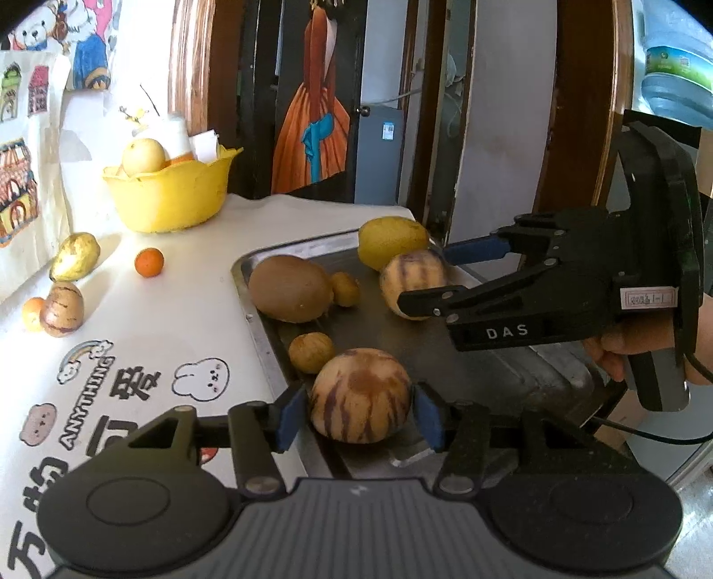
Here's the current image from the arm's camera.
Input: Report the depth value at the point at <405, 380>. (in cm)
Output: Roughly 15.2cm
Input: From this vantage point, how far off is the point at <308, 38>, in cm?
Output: Roughly 73.1cm
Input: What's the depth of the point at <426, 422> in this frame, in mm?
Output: Roughly 116mm
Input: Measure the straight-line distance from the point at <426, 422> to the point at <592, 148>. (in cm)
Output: Roughly 83.1cm
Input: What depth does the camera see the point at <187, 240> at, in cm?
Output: Roughly 37.7cm
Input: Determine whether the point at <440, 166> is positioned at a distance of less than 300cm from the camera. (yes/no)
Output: Yes
